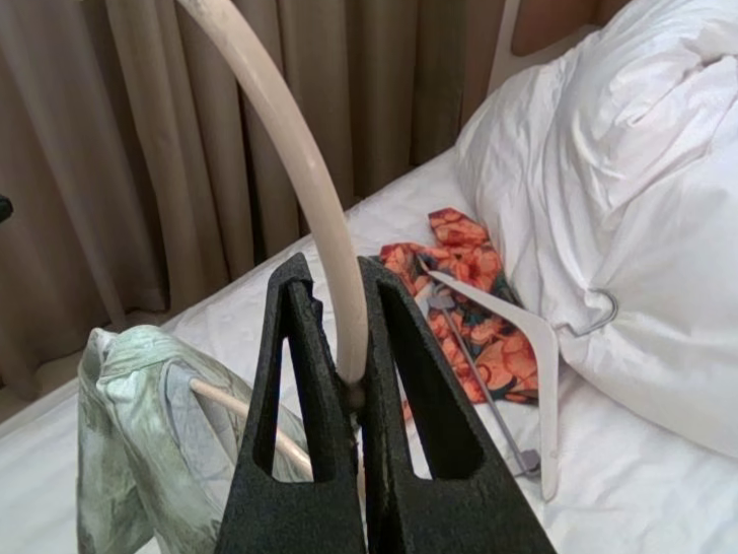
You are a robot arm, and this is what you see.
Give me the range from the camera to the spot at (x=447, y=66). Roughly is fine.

2165 millimetres

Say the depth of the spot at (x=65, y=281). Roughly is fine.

1879 millimetres

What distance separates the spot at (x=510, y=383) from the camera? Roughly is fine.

1035 millimetres

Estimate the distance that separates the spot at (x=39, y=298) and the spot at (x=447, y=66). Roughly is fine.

1477 millimetres

